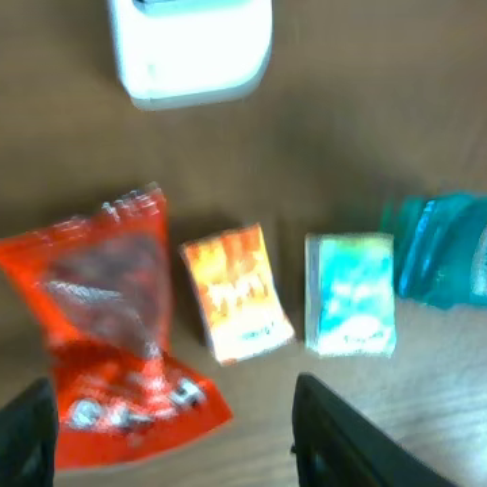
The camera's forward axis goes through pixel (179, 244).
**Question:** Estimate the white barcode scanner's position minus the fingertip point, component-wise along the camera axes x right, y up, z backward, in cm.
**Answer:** (0.8, 14.5, -14.6)

